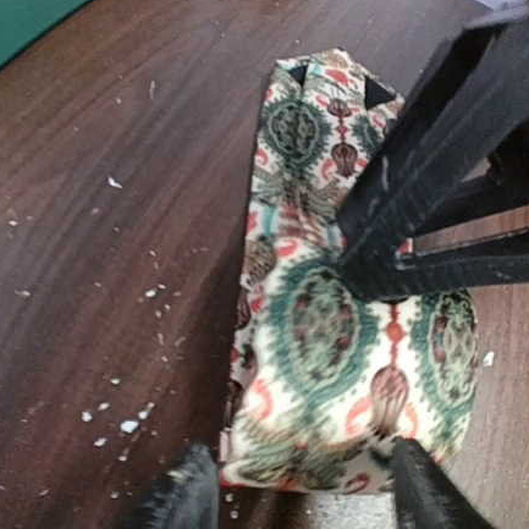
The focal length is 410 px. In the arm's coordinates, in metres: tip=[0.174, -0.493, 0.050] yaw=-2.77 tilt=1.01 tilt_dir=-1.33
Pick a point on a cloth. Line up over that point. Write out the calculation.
Cloth: at (339, 375)
Where the gripper would land: (303, 457)
Offset right in the image: about 0.008 m
Offset up in the image: about 0.020 m
Image right, in the arm's axes = (cos(yaw), sin(yaw)) = (cos(-2.77), sin(-2.77)) = (-0.932, -0.363)
Image up, in the arm's axes = (-sin(yaw), cos(yaw)) = (0.363, -0.932)
Move = offset right * image right + offset up * image up = 0.008 * (-0.932, -0.363) + 0.020 * (0.363, -0.932) = (0.000, -0.022) m
Goal = tip + move = (0.174, -0.493) + (0.000, -0.022) = (0.174, -0.515) m
Distance to move = sqrt(0.000^2 + (-0.022)^2) = 0.022 m
Already lined up (within 0.02 m)? 0.022 >= 0.02, so no
